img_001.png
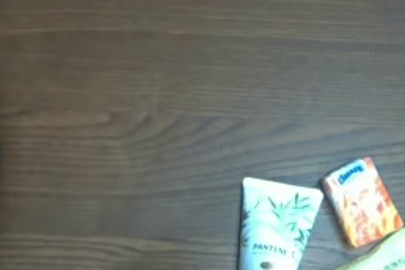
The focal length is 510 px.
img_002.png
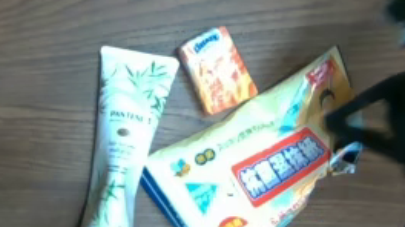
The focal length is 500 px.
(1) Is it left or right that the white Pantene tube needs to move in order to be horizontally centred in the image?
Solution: right
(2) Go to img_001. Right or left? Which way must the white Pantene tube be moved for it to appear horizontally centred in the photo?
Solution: left
